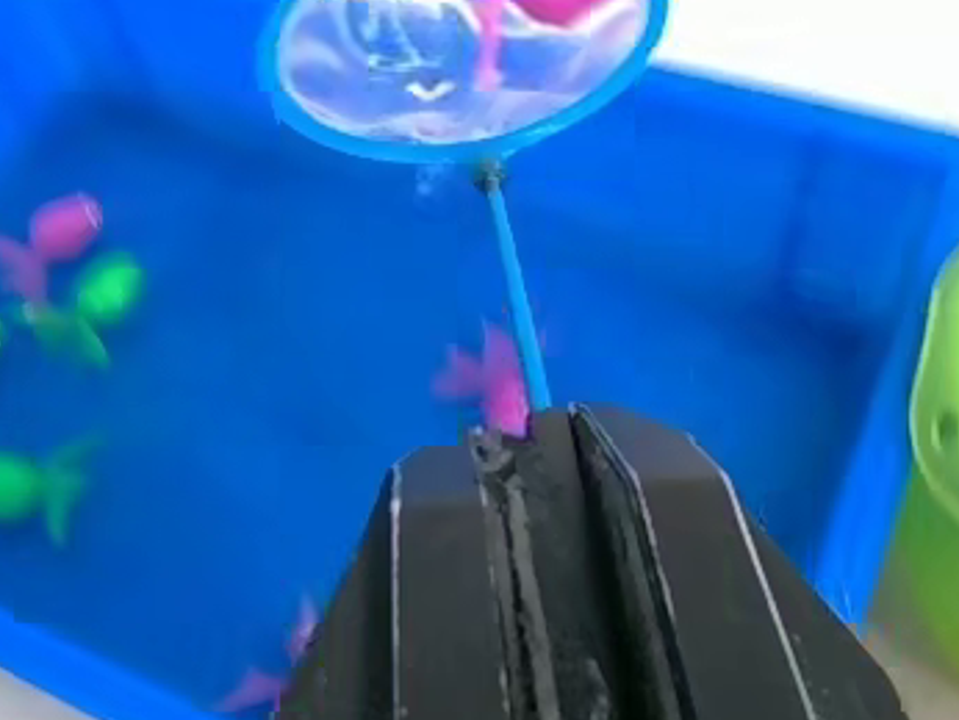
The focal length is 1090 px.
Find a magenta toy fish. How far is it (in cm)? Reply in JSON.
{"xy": [59, 234], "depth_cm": 33.3}
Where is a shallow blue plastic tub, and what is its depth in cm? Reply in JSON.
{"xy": [738, 247], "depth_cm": 29.1}
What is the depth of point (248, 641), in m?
0.27
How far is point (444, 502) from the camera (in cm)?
7.3
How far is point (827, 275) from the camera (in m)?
0.28
